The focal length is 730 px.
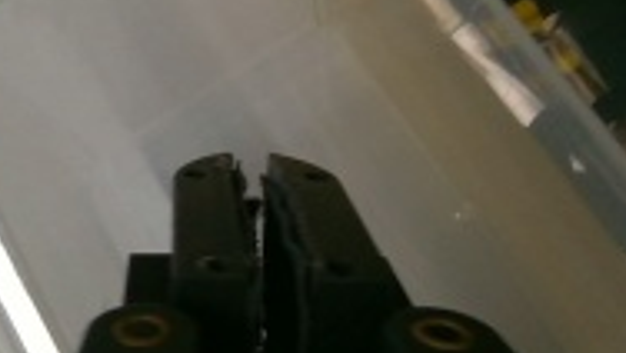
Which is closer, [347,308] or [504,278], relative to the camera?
[347,308]

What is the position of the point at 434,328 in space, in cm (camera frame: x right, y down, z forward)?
(1.1, 1.5, 7.4)

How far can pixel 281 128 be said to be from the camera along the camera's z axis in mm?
198

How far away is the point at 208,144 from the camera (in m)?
0.20

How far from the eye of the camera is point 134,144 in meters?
0.20

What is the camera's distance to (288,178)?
3.81 inches

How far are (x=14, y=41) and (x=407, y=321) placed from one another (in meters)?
0.08

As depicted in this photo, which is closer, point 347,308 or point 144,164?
point 347,308

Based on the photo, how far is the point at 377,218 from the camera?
193mm

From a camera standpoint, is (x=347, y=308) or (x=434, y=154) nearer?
(x=347, y=308)

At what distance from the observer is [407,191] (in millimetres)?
194

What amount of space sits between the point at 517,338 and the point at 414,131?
5.6 centimetres

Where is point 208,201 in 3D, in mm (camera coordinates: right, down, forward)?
(-14, 3, 92)

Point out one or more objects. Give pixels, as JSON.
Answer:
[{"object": "drawer", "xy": [171, 61]}]

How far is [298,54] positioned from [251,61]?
0.01 meters

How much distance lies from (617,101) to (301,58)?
0.08 meters

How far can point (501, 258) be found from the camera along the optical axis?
18.9 centimetres

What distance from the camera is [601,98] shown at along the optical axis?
0.636ft
